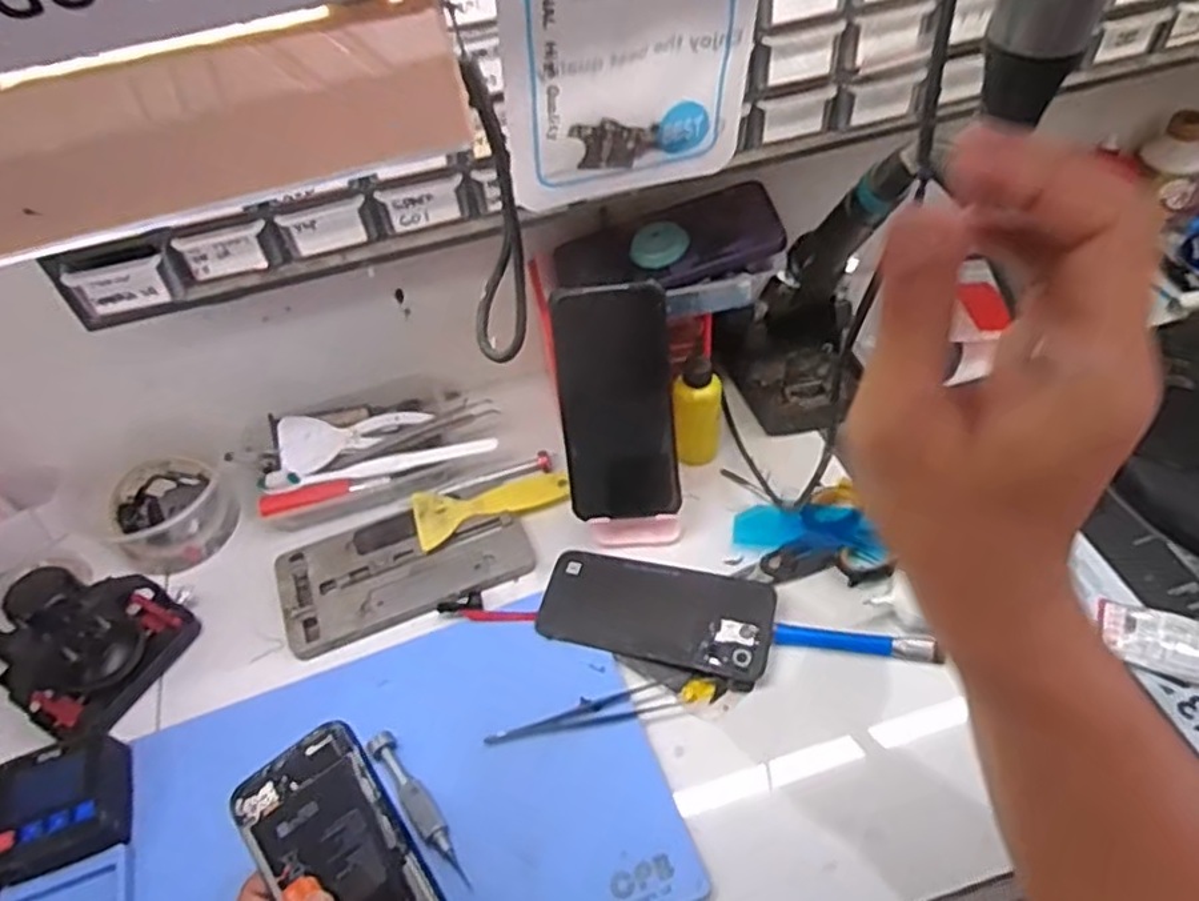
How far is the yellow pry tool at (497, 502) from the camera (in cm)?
64.0
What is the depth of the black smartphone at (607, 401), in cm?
57.3
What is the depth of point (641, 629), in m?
0.572
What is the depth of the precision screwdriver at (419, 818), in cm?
49.3
